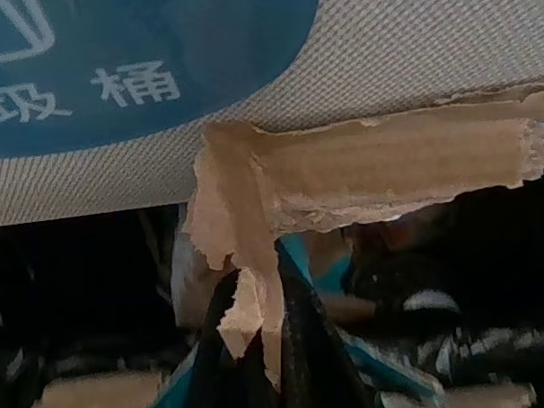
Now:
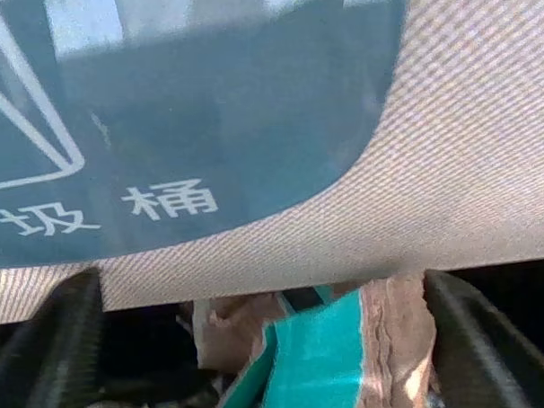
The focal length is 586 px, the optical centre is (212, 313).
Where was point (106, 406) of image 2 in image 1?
[82, 360]
